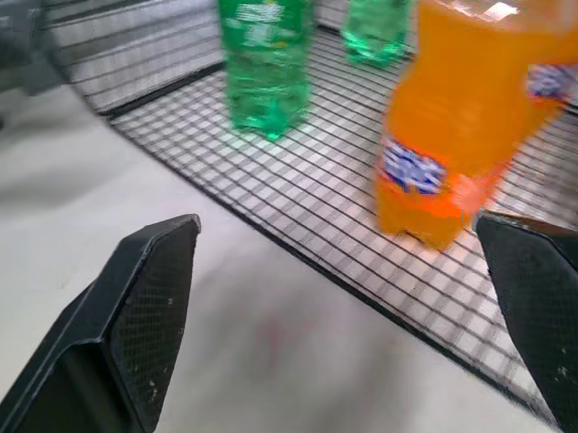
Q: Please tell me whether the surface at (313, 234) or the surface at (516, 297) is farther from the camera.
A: The surface at (313, 234)
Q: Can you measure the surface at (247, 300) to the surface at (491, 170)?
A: Around 12.8 cm
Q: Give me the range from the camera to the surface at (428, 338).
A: Around 18.6 cm
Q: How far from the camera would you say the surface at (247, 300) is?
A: Around 19.4 cm
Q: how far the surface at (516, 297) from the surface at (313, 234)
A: Around 14.9 cm
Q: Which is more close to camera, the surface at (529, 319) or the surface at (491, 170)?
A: The surface at (529, 319)
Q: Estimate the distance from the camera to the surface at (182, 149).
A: Around 28.2 cm
